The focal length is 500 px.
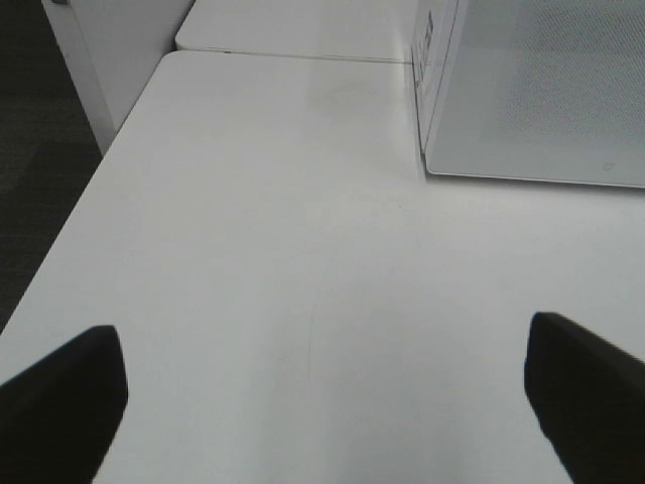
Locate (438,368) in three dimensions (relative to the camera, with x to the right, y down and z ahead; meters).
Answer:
(0.092, 0.115, 0.388)

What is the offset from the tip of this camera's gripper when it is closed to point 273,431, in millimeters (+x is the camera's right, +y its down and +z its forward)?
(-33, 117, 232)

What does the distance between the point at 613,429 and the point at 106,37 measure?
1.872 ft

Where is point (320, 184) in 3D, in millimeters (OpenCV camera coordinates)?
(1, -38, 528)

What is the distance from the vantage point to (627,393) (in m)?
0.085

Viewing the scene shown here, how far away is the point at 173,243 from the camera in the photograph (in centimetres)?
46.8

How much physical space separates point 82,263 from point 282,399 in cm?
22.4

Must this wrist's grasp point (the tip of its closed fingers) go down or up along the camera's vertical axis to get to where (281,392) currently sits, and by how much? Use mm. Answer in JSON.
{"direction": "down", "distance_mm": 97}

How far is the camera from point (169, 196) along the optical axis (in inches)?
20.11

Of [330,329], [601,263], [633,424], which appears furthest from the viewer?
[601,263]

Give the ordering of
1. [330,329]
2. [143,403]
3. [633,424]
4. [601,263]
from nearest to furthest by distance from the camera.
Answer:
[633,424], [143,403], [330,329], [601,263]

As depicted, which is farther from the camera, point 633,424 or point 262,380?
point 262,380

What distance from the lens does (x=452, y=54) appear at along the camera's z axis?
429 mm

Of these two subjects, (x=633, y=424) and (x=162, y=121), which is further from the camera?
(x=162, y=121)

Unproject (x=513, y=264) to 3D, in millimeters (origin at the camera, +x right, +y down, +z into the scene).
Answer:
(178, 41, 460)

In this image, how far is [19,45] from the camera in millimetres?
2258

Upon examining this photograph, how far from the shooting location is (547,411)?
0.112 m

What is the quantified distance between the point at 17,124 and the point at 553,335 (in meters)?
2.162

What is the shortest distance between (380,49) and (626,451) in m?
0.696

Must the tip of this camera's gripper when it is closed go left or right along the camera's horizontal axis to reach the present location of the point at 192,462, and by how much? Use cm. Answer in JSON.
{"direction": "left", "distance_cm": 8.6}

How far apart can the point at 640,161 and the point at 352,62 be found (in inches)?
14.78

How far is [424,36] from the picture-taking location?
0.578 m

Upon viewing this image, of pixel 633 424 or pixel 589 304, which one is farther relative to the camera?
pixel 589 304

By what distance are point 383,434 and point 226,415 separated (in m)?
0.113

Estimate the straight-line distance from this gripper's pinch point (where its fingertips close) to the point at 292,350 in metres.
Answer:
0.285

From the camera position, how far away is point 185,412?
1.183 ft

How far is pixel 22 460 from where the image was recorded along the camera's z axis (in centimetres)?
8.2
